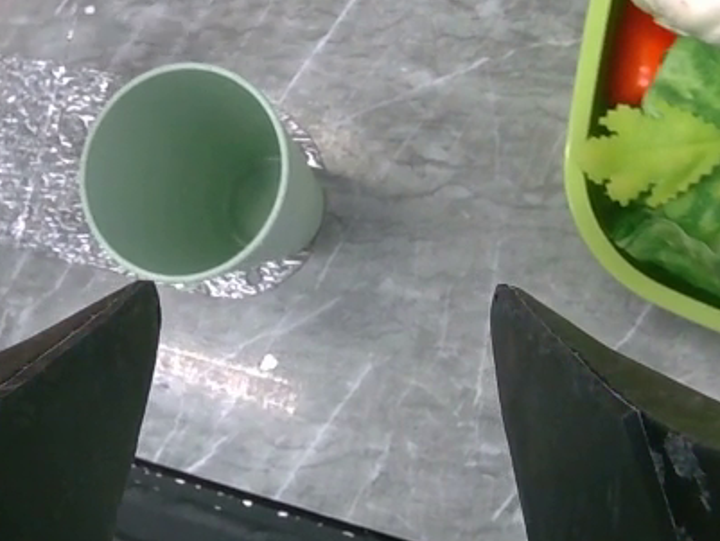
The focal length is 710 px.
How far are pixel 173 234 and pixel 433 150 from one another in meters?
0.150

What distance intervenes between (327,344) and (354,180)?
9.3cm

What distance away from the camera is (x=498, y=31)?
1.259 feet

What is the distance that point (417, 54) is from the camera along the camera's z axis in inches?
15.39

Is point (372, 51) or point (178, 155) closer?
point (178, 155)

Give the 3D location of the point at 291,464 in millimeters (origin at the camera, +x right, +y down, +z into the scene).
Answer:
(-38, 107, 401)

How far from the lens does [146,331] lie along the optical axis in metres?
0.140

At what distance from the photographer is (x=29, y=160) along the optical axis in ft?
1.405

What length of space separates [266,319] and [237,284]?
0.026 meters

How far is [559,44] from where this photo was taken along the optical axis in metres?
0.379

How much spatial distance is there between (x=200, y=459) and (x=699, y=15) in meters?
0.336

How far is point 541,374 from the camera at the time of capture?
110 mm

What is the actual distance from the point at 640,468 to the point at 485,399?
31.6cm

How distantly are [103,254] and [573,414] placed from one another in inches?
14.72

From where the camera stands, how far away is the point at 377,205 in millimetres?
394

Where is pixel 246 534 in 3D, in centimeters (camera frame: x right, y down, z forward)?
(-6.3, 14.6, 40.3)

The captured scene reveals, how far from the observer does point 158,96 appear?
0.948 ft

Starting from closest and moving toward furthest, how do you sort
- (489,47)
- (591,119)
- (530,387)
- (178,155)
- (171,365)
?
1. (530,387)
2. (591,119)
3. (178,155)
4. (489,47)
5. (171,365)

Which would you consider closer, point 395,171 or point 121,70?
point 395,171

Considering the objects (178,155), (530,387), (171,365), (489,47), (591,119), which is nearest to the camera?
(530,387)

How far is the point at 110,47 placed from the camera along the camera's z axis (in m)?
0.421

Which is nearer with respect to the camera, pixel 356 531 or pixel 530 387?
pixel 530 387

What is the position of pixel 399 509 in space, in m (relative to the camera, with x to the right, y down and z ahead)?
(0.021, 0.128, 0.391)
